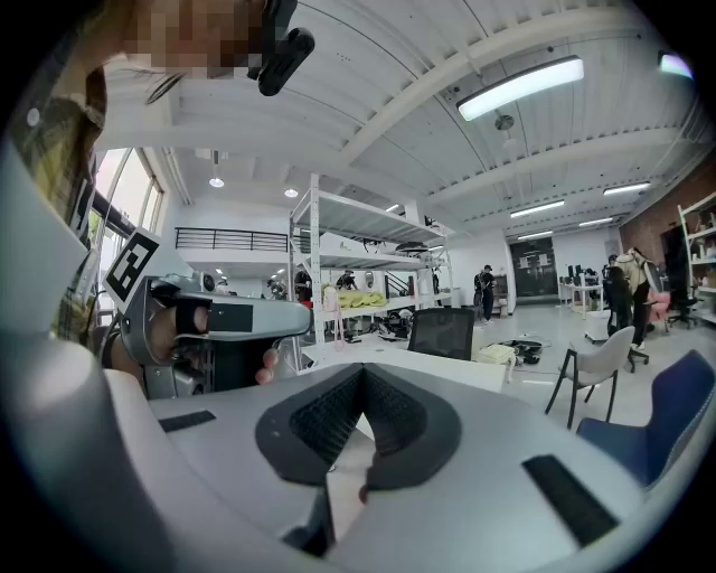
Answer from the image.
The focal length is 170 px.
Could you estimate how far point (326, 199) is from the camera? approximately 3.9 feet
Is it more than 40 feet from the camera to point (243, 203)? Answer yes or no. no
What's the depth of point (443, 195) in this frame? approximately 9.7 feet
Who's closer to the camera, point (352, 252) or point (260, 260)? point (352, 252)
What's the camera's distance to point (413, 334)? approximately 4.4 feet
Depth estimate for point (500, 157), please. approximately 6.0 feet
